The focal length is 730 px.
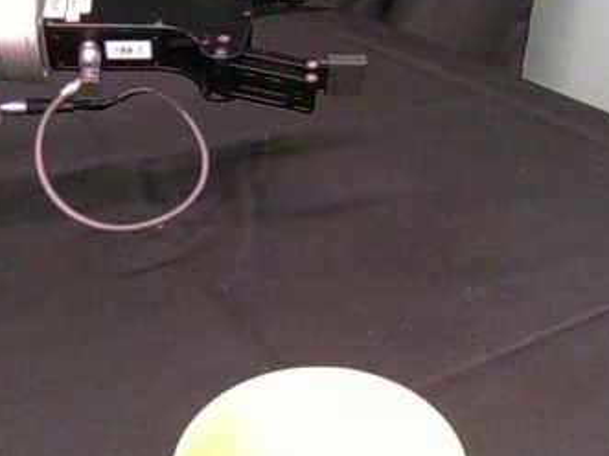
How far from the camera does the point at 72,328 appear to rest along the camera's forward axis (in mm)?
335

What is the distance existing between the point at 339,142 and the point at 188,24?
198 millimetres

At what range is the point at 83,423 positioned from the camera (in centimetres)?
27.9

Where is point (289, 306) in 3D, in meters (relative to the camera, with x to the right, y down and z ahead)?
(-0.007, 0.038, 0.347)

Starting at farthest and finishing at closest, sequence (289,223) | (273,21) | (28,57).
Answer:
(273,21)
(289,223)
(28,57)

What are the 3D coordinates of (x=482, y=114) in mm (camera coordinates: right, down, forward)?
(135, -85, 559)

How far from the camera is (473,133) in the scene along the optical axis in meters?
0.531

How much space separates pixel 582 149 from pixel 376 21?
372 mm

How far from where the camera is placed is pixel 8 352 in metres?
0.320

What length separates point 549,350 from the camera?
315 mm

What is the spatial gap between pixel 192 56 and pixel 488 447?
0.711ft

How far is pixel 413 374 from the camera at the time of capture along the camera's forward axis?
302mm

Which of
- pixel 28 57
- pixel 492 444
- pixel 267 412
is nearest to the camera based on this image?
pixel 267 412

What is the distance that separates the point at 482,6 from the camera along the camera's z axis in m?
0.865

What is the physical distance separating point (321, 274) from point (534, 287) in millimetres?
106

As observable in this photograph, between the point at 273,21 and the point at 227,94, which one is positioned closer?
the point at 227,94

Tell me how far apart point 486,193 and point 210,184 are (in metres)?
0.172

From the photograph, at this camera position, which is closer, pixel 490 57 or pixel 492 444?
pixel 492 444

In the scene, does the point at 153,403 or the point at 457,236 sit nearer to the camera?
the point at 153,403

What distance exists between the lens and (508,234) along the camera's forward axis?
404mm

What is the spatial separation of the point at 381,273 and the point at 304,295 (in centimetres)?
4.4

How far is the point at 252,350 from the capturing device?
31.9cm

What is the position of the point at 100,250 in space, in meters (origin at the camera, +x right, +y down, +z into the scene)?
(-0.112, 0.013, 0.396)
